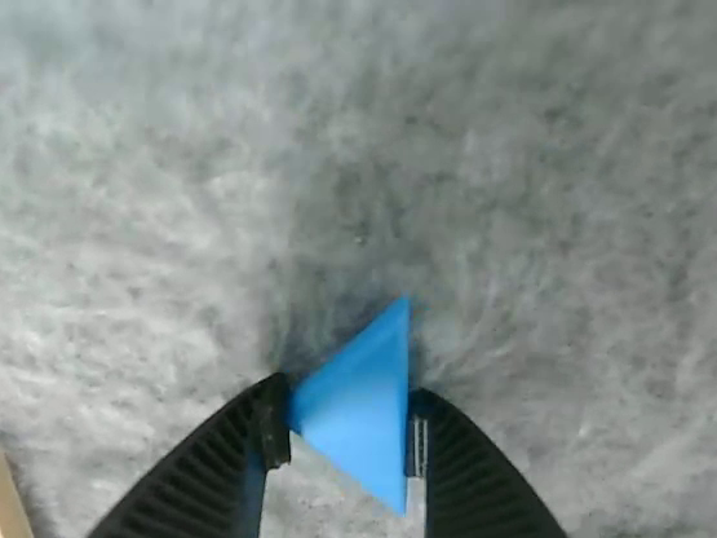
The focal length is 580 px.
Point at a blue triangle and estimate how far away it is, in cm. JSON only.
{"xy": [362, 389], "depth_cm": 10.5}
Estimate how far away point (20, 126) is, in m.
0.093
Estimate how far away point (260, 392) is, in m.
0.112
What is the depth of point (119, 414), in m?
0.125
